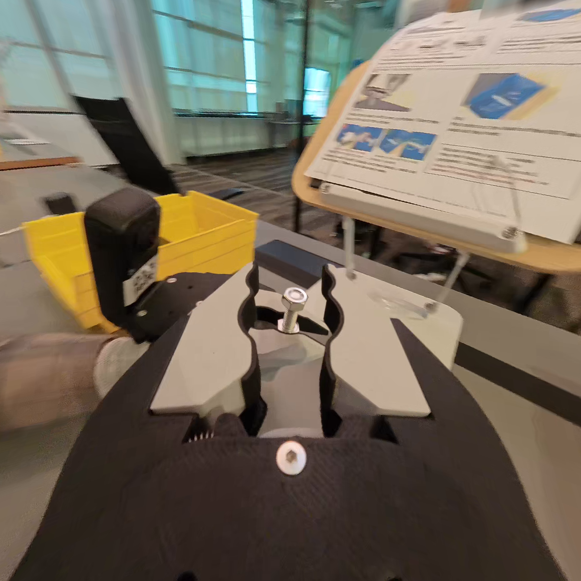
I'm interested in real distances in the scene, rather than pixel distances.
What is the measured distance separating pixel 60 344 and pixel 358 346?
269 millimetres

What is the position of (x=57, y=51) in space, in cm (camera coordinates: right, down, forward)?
(-321.0, -328.5, 335.6)

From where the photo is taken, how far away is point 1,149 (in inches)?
55.63

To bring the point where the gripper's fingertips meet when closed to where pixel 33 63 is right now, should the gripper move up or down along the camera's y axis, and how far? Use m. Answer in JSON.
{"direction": "up", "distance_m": 2.998}

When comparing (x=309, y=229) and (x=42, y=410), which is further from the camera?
(x=309, y=229)

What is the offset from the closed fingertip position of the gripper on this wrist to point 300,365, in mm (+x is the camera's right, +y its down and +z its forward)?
(11, 109, 150)

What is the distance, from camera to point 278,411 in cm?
25.6

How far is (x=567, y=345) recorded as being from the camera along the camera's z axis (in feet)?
1.149

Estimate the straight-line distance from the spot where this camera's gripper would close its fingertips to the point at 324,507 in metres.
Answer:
0.122

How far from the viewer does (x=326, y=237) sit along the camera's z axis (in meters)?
2.330

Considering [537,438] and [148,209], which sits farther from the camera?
[537,438]

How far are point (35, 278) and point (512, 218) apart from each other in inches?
26.81

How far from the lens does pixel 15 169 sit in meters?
1.213

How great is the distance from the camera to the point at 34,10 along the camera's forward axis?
308.9 centimetres

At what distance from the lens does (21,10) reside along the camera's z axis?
3012 mm

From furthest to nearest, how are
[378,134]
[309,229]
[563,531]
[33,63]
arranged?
[33,63] → [309,229] → [378,134] → [563,531]

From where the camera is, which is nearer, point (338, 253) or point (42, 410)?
point (42, 410)

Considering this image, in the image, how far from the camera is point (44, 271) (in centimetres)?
35.5

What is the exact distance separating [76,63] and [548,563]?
5.754 meters

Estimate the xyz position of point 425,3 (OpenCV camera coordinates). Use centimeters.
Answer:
(57.1, -121.5, 103.1)

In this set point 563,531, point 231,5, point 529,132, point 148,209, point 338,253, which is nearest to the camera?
point 148,209

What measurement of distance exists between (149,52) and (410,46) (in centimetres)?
539.5

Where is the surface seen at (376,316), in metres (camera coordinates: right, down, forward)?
(0.033, 0.010, 0.093)

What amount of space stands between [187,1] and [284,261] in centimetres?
629.5

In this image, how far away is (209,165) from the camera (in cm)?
480.2

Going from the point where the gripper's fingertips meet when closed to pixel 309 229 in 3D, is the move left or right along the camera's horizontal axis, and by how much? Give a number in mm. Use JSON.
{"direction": "right", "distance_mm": 189}

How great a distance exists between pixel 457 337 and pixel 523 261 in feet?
0.528
